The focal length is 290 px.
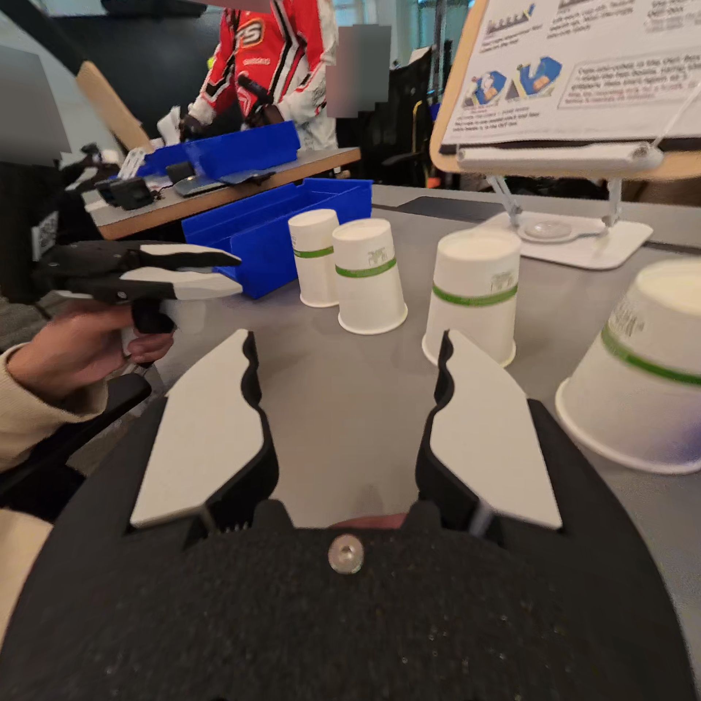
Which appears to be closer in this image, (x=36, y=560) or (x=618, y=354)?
(x=36, y=560)

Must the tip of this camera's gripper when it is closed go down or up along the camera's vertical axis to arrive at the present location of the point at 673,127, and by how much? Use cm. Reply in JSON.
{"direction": "up", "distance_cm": 19.4}

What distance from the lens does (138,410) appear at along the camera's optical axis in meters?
0.81

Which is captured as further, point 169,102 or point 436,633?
point 169,102

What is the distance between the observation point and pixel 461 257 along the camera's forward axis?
0.736ft

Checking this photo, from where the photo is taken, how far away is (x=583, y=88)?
0.31m

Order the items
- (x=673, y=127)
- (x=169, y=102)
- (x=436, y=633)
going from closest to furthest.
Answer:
1. (x=436, y=633)
2. (x=673, y=127)
3. (x=169, y=102)

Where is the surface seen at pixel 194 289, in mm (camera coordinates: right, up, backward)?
(-134, 52, -253)

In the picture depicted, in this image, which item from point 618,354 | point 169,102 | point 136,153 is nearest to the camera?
point 618,354

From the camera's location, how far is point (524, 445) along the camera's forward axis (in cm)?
7.3

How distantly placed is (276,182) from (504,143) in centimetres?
61.9

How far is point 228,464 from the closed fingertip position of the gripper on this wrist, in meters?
0.09

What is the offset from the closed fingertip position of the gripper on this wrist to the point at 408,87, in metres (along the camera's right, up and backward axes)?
(0.296, 1.344, -1.368)

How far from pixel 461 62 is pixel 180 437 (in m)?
0.57

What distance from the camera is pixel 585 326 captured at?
29.9cm

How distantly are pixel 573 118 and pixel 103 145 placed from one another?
4.84 meters

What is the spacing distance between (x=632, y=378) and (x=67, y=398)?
486 mm

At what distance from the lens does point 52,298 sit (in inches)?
101.83

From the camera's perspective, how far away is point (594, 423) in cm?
20.1

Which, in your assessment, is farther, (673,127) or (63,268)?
(673,127)

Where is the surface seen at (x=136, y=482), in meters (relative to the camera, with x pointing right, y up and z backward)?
(-0.046, -0.029, -0.064)

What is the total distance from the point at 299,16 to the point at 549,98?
1.22 m

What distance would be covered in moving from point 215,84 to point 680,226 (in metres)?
1.72

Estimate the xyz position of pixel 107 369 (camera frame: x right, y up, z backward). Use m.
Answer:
(-0.246, -0.019, -0.297)

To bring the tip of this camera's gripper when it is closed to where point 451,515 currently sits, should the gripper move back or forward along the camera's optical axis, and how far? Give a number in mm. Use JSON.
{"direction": "back", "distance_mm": 74}

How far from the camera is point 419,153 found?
145.5 cm

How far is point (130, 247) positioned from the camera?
284 millimetres
